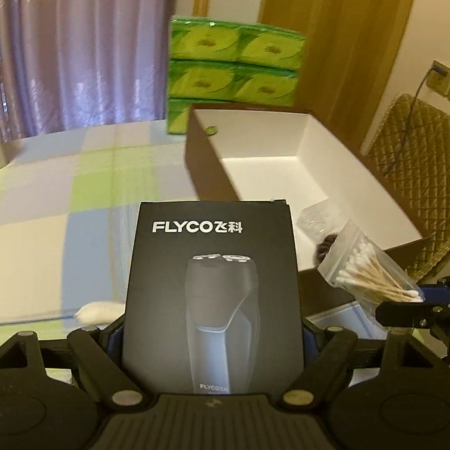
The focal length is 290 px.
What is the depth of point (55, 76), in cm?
108.4
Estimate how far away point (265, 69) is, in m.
0.51
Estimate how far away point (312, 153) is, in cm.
54.0
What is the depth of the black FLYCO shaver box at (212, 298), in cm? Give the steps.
Actual span ≈ 7.4 cm
Opposite edges: (126, 298), (298, 298)
Span in the image = 298 - 126 = 172 px
Depth = focal length * actual span / span in the image = 290 * 7.4 / 172 = 12.5 cm
